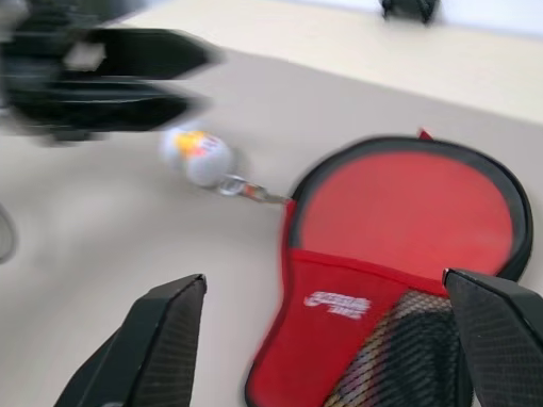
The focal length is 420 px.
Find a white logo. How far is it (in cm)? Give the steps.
Position in the image: (346, 306)
Edges: (304, 299), (366, 310)
Size in the image = √((366 − 304)² + (310 − 299)²) = 63 px
Real size ≈ 3.8 cm
Depth = focal length × real size / size in the image = 420 × 3.8 / 63 = 25.3 cm
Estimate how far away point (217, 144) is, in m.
0.37
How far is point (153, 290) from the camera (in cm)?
9.0
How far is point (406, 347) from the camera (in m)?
0.23
